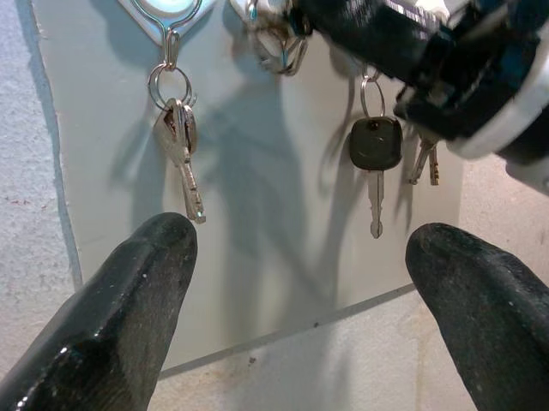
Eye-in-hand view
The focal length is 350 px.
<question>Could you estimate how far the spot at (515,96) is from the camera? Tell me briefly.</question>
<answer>Around 11.7 centimetres.</answer>
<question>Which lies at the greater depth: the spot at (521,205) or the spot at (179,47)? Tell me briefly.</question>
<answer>The spot at (521,205), I'd say.</answer>
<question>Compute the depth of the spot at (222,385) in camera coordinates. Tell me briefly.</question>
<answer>23.1 centimetres from the camera.</answer>
